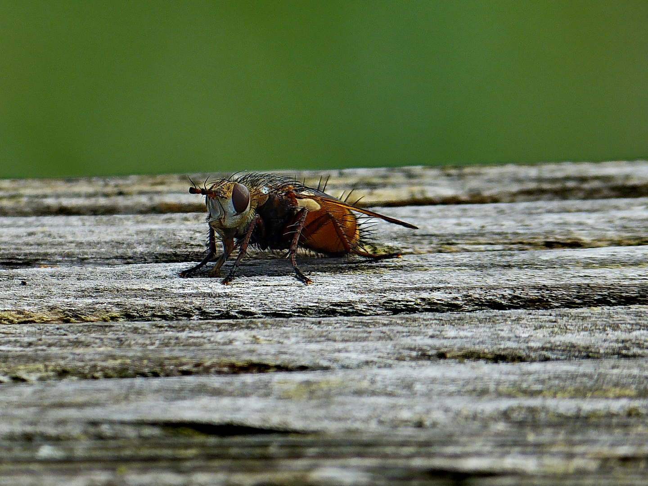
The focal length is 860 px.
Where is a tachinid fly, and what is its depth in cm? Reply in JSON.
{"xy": [279, 221], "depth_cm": 5.0}
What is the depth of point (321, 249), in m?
0.05
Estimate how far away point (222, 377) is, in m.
0.03
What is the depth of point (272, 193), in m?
0.05
